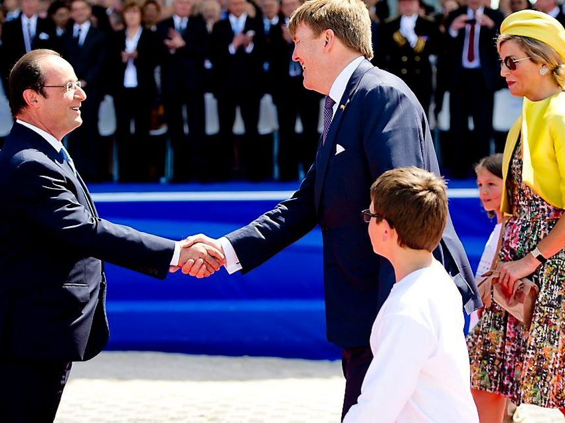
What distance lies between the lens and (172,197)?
1179 centimetres

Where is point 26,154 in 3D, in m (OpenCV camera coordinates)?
(-0.81, -0.18, 5.72)

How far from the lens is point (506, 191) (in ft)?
21.6

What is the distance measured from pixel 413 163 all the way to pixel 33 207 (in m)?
1.19

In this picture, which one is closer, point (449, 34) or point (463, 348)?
point (463, 348)

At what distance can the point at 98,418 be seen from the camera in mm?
8976

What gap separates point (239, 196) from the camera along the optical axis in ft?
38.2

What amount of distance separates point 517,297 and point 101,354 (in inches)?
225

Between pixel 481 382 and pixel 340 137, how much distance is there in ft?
4.36

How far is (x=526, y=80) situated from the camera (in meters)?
6.27

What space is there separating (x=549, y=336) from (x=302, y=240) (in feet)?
17.2

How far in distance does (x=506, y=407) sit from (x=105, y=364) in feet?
11.4

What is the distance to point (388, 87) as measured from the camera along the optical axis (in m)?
5.65

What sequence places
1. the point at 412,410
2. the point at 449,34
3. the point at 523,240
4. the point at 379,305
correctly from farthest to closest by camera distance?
1. the point at 449,34
2. the point at 523,240
3. the point at 379,305
4. the point at 412,410

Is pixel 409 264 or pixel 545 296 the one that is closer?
pixel 409 264

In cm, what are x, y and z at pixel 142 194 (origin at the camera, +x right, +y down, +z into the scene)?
(-91, -11, 1176)

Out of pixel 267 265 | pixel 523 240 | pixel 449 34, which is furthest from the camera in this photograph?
pixel 449 34

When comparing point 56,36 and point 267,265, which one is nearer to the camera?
point 267,265

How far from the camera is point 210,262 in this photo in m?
6.84

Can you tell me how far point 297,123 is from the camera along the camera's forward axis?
1784 centimetres

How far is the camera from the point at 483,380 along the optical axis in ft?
21.5

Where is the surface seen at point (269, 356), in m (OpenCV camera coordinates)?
(-0.08, 0.93, 11.54)

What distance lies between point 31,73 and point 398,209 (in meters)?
1.87
